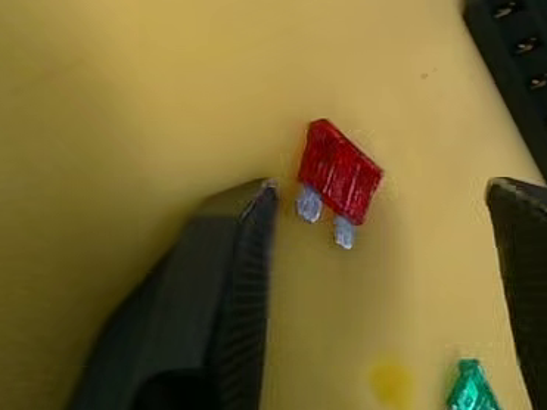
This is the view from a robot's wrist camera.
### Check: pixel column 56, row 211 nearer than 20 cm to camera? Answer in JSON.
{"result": true}

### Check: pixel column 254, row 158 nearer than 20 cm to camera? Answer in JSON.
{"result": true}

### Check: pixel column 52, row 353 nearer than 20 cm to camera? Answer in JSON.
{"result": true}

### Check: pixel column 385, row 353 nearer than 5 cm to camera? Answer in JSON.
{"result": false}

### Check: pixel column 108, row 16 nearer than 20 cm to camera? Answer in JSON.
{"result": true}

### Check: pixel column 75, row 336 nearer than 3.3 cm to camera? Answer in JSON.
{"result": false}

